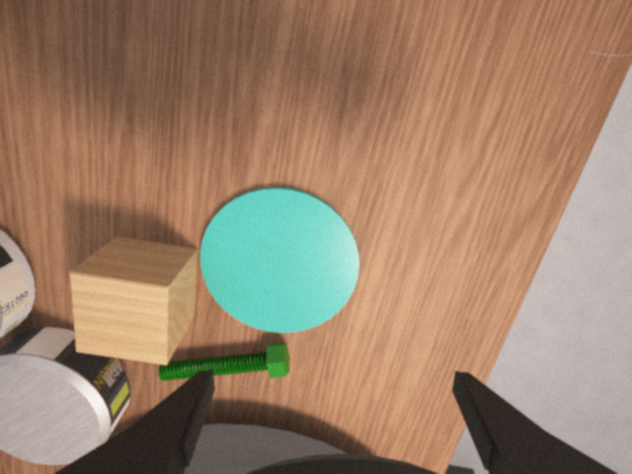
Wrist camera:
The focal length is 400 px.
Question: does the bolt near (231, 364) sit further than 200 millimetres away from the lens
Reply YES or NO.
Answer: YES

Question: Camera-to-can near (57, 397) range?
Answer: roughly 227 millimetres

Question: Please report the distance between the lens and the cube near (133, 299).
Answer: roughly 188 millimetres

Question: What's the range from the camera to the coaster near (279, 260)?
Answer: roughly 225 millimetres

Question: What depth does the camera see the surface at (371, 95) at?
Answer: roughly 194 millimetres

